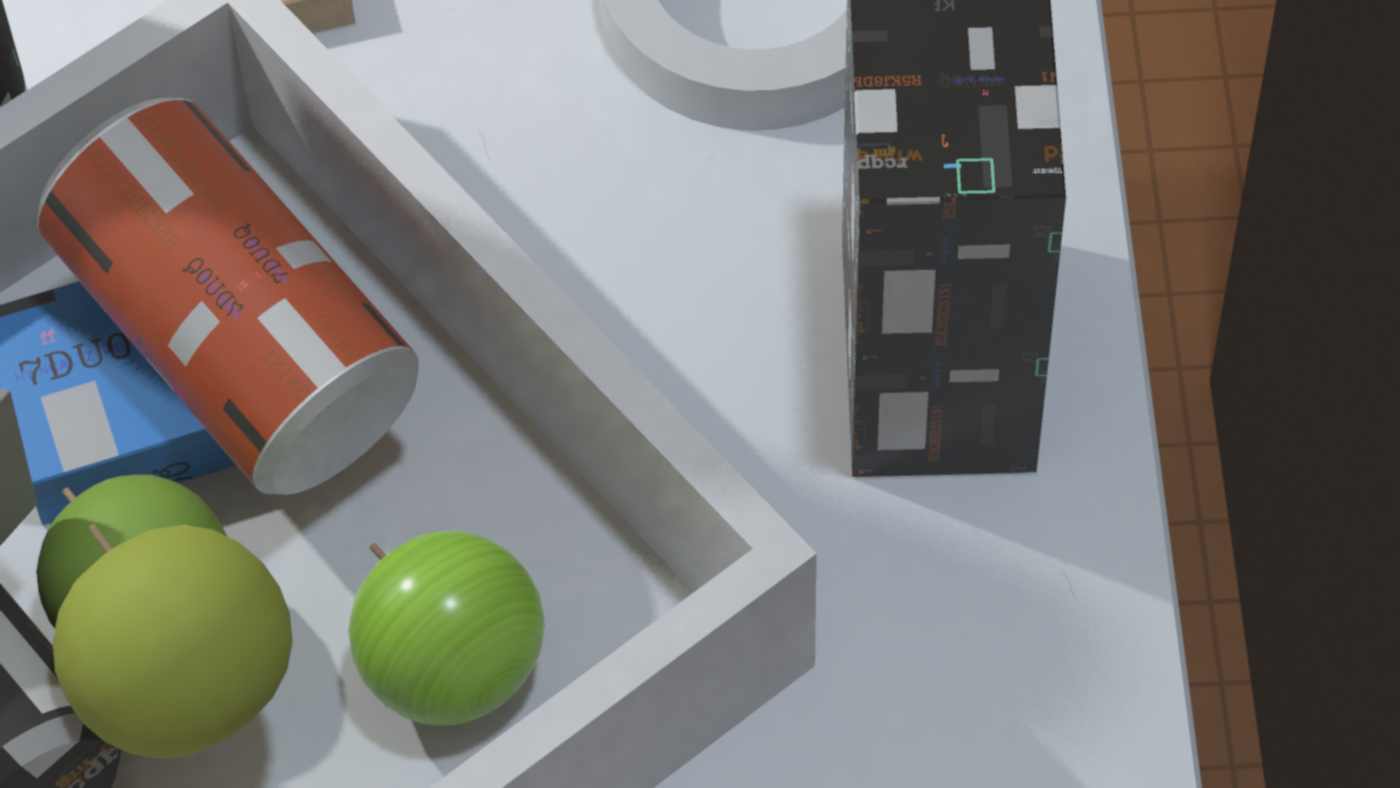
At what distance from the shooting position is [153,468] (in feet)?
4.231

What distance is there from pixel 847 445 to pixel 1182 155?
0.917 meters

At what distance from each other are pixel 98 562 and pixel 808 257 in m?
0.295

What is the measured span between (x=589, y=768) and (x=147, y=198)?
229mm

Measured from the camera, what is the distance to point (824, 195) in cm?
136.1

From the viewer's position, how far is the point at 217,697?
1.157 meters

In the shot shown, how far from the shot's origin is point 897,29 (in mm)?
1194

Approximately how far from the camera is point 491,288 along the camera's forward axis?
1264mm

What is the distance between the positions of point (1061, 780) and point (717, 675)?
11.7 centimetres

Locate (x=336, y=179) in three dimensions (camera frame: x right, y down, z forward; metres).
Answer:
(-0.123, -0.073, 1.333)

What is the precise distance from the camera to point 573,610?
1276mm

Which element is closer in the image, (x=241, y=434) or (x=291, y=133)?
(x=241, y=434)

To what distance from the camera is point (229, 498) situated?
1300 mm

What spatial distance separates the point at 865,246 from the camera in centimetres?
118.3

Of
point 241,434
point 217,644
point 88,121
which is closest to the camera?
point 217,644

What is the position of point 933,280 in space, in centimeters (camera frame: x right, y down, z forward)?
(7.1, -3.5, 120.0)

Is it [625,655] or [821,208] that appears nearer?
[625,655]
